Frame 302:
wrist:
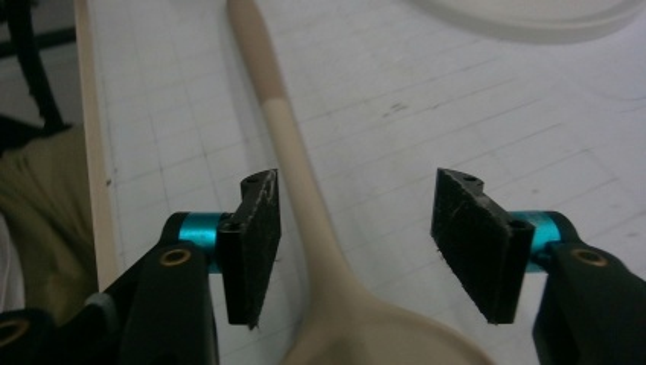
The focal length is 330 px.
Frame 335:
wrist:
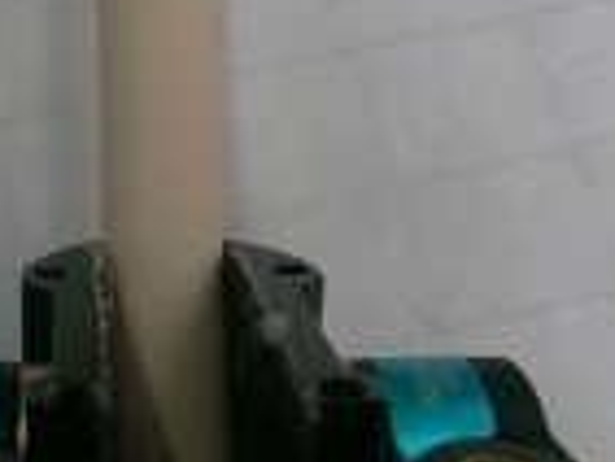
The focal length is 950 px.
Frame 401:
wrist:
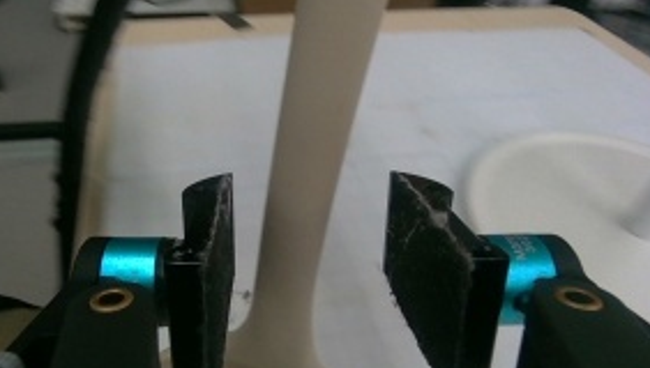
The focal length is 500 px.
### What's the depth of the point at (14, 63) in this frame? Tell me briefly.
The camera is 61.3 in from the point at (14, 63).

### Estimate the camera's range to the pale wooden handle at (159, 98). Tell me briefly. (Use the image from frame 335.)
About 4.0 in from the camera.

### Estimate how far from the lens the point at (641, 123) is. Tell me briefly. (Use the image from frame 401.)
17.9 in, roughly.

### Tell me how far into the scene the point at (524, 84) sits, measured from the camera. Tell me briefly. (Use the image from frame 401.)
19.3 in.

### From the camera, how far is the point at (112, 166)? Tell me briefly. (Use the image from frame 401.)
That's 13.0 in.

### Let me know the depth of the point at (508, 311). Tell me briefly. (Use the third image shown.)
Looks like 3.3 in.

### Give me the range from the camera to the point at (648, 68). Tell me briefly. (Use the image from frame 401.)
Roughly 22.6 in.

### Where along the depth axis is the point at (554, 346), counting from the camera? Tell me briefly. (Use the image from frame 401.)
About 2.6 in from the camera.

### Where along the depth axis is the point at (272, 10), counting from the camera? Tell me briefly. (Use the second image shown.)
5.2 in.

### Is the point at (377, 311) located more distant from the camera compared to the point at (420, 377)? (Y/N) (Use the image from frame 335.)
Y.

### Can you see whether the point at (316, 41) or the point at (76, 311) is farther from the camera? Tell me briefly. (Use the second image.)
The point at (316, 41) is further away.

